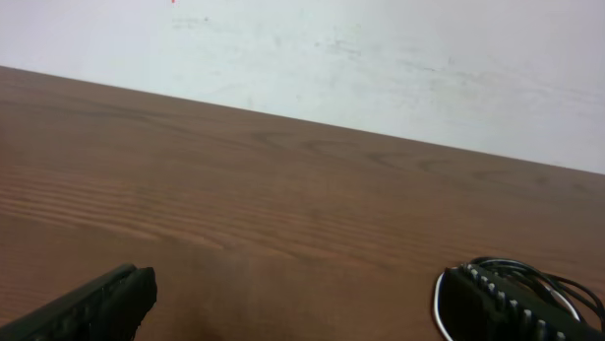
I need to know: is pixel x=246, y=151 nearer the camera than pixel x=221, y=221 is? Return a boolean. false
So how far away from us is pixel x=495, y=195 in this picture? 521 mm
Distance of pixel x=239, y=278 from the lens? 291 mm
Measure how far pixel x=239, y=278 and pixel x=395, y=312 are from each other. 147 mm
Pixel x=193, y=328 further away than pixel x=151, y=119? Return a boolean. false
